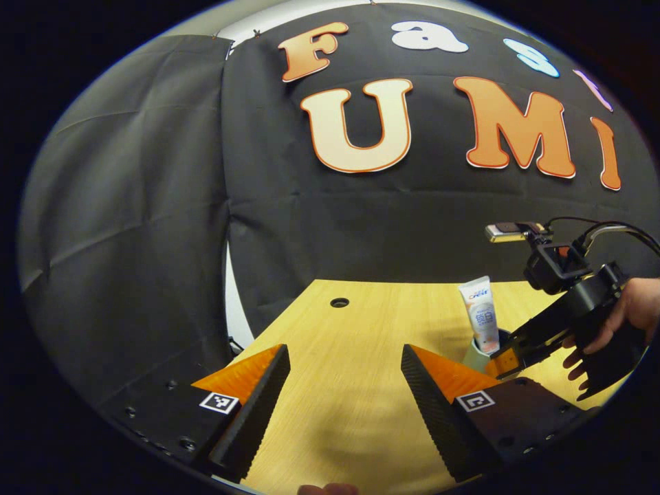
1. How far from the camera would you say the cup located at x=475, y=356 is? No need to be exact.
approx. 0.24 metres
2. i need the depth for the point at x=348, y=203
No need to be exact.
approx. 0.63 metres
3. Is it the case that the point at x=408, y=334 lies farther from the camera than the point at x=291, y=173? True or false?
false
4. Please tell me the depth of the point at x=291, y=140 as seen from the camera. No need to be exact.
approx. 0.61 metres
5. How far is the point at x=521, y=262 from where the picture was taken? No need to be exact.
approx. 0.50 metres
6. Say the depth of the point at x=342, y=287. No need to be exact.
approx. 0.69 metres
